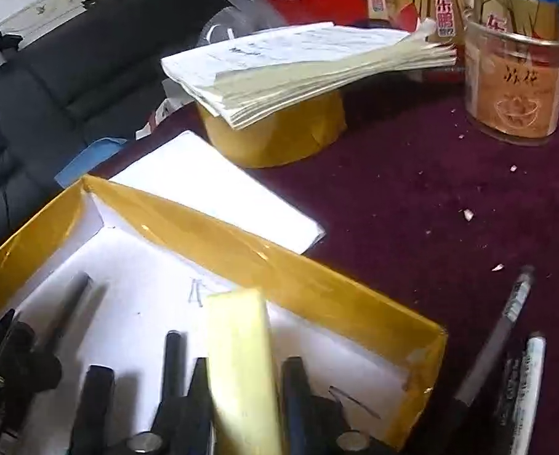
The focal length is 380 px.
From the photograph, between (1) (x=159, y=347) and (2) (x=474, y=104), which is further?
(2) (x=474, y=104)

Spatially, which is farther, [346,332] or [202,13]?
[202,13]

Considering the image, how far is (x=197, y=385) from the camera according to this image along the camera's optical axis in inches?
3.75

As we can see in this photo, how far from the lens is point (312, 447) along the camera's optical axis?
7.3 centimetres

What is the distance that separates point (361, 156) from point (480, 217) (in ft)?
0.302

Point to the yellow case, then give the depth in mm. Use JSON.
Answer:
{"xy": [245, 379], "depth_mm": 99}

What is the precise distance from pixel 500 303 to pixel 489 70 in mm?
161

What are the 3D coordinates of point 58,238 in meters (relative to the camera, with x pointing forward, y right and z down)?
(0.219, -0.145, 0.004)

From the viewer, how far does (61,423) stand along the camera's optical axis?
0.460 feet

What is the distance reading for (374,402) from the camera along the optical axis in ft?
0.433

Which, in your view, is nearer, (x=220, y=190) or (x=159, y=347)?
(x=159, y=347)

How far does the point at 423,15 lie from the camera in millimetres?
269

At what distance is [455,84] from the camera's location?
0.305 m

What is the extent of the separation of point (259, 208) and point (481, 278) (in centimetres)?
13.3

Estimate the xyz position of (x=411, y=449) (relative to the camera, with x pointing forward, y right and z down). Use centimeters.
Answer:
(11.6, 5.1, 7.9)

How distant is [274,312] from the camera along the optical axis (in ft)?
0.544

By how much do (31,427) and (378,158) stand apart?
263 mm

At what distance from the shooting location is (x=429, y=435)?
0.388ft
